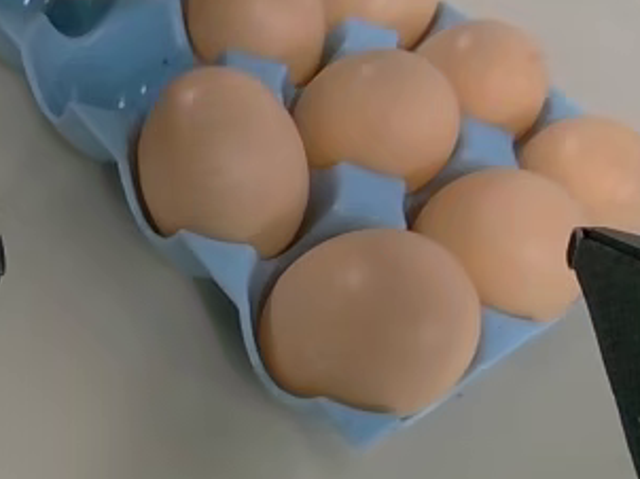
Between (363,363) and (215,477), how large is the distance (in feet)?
0.133

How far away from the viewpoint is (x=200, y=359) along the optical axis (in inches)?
7.97

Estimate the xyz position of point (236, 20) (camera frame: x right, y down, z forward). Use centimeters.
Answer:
(-2.5, -6.5, 24.2)

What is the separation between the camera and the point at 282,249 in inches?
8.22

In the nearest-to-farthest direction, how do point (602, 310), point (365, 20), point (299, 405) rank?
point (602, 310)
point (299, 405)
point (365, 20)

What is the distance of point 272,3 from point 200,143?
6.7cm

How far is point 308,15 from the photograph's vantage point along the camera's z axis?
0.818 feet

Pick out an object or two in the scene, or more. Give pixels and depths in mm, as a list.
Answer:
- egg carton (240,289): 189 mm

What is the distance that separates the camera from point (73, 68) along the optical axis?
0.231 m

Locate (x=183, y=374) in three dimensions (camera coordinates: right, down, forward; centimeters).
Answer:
(-3.3, 3.2, 19.8)

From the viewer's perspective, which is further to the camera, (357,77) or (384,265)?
(357,77)

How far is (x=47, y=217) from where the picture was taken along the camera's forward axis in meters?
0.220

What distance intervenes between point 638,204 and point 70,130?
155 mm

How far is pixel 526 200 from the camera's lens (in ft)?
0.724

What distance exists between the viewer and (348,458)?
0.640ft

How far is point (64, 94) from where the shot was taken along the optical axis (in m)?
0.228

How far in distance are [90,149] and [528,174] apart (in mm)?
116

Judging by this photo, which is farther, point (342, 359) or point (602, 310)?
point (342, 359)
